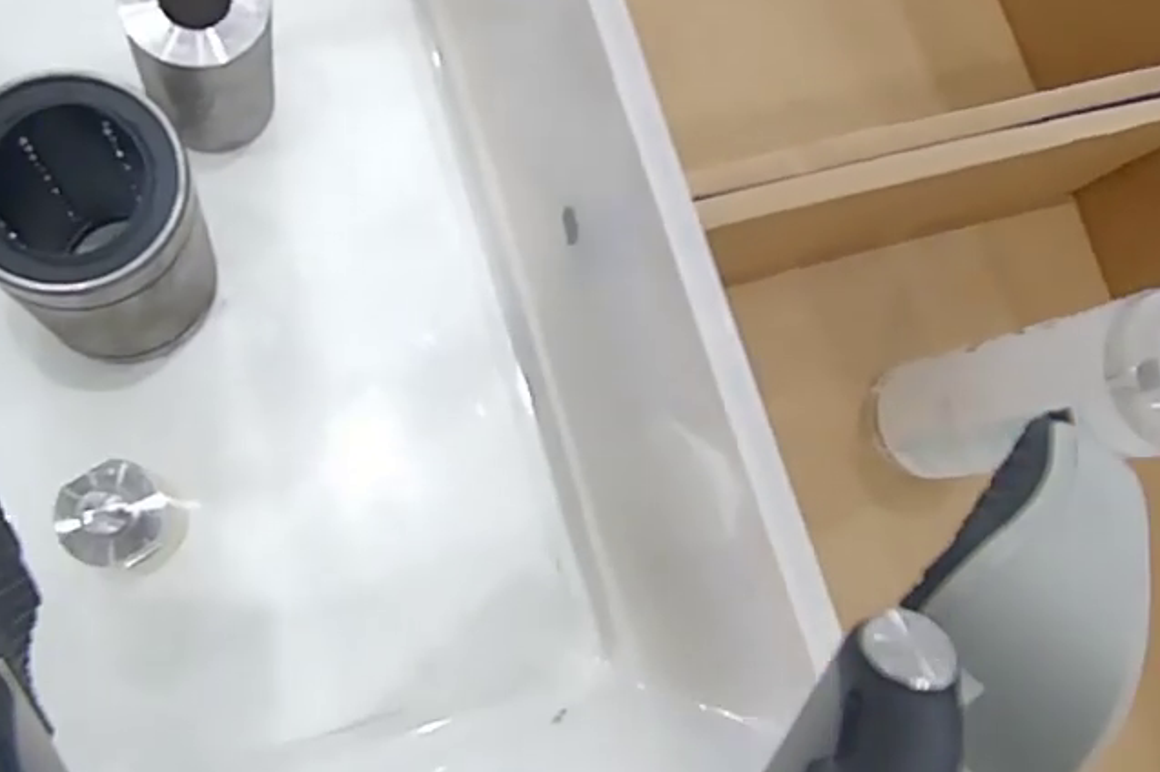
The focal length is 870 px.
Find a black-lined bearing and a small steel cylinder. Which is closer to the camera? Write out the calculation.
Black-lined bearing: at (77, 224), depth ≈ 24.4 cm
Small steel cylinder: at (201, 39), depth ≈ 21.4 cm
Depths: 21.4 < 24.4
Answer: small steel cylinder
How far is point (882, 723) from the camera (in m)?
0.078
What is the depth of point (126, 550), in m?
0.197
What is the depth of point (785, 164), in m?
0.219
